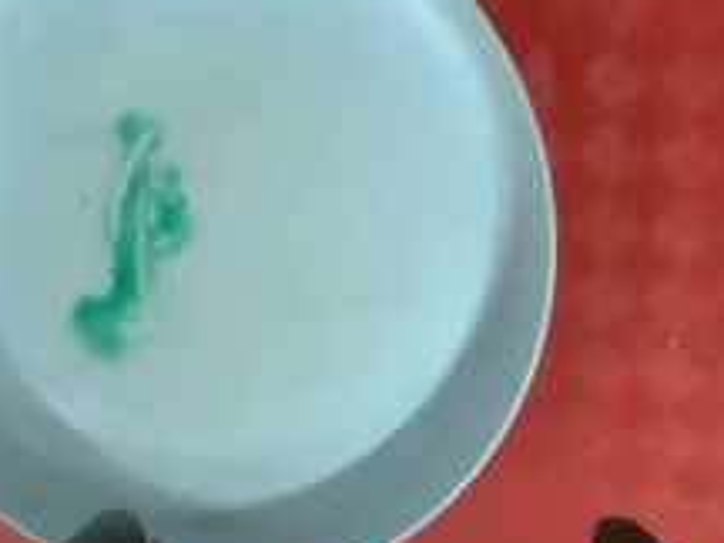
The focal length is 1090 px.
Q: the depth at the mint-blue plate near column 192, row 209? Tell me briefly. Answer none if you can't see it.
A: 28.6 cm from the camera.
